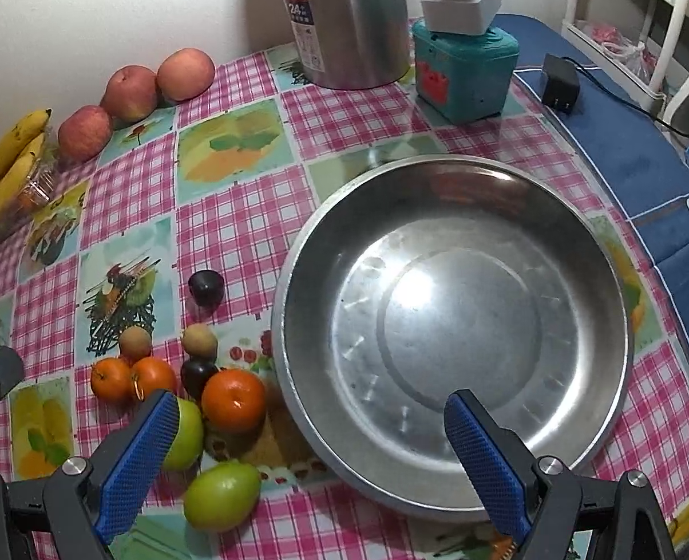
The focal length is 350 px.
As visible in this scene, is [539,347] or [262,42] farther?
[262,42]

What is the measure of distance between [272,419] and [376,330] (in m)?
0.09

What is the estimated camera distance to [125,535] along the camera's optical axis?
0.17 meters

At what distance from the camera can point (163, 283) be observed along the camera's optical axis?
0.26m

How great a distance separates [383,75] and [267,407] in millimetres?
333

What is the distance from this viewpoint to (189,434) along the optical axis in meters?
0.18

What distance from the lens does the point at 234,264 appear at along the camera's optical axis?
259 millimetres

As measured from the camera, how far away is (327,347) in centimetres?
21.9

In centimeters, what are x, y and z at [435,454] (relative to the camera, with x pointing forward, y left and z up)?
(18.8, -5.7, -10.4)

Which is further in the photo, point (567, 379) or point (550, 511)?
point (567, 379)

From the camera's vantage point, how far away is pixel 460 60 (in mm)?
231

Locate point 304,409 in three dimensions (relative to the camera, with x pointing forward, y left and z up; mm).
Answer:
(178, 20, -69)

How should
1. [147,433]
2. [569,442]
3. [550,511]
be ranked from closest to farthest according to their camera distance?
[550,511]
[147,433]
[569,442]

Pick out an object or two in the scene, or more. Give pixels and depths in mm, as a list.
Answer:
- teal box (466, 69): 237 mm
- empty steel bowl (451, 481): 171 mm

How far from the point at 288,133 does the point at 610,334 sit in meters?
0.32

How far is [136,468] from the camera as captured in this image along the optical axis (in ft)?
0.22

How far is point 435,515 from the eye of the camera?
14.6 cm

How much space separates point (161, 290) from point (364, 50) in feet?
0.97
